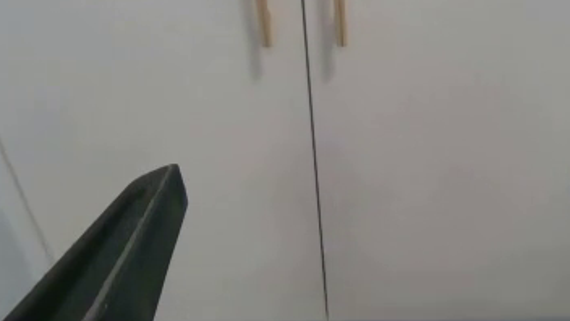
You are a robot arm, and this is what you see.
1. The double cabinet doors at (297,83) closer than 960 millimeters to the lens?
yes
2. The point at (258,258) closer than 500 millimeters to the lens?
no
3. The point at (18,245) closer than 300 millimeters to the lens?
no
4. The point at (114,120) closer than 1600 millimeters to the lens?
yes
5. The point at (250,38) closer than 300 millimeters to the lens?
no
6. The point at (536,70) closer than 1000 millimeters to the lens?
yes
